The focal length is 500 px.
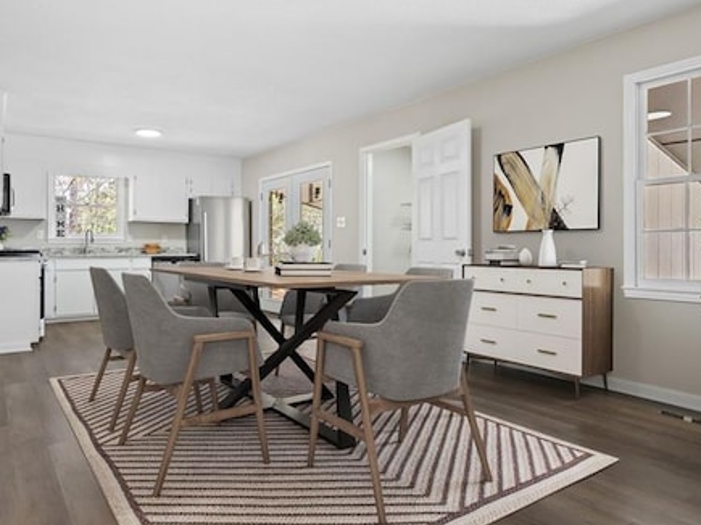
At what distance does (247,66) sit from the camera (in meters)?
3.96

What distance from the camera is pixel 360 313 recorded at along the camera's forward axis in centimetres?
290

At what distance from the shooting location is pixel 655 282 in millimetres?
3368

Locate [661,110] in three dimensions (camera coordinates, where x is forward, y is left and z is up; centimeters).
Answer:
(337, -204, 101)

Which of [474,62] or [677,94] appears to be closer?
[677,94]

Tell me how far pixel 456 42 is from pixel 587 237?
1683 mm

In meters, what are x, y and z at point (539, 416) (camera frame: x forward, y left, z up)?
(2.99, -1.09, -0.89)

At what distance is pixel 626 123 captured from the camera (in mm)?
3435

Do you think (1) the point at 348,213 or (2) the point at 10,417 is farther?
(1) the point at 348,213

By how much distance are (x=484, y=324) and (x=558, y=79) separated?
1.93 m

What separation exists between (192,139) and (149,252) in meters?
1.88

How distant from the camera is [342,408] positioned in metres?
2.36

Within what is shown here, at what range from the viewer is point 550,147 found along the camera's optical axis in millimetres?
3845

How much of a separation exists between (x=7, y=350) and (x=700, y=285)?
215 inches

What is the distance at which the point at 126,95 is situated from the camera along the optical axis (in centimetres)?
466

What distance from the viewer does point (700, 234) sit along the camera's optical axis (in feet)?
10.7

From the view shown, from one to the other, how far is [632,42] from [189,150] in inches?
229

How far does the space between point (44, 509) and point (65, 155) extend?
5946mm

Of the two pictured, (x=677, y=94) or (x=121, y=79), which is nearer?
(x=677, y=94)

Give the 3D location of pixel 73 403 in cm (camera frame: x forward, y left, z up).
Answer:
(299, 171, -86)

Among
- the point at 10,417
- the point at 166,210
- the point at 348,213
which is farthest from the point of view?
the point at 166,210

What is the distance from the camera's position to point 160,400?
3091 millimetres

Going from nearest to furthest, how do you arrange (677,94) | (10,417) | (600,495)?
1. (600,495)
2. (10,417)
3. (677,94)
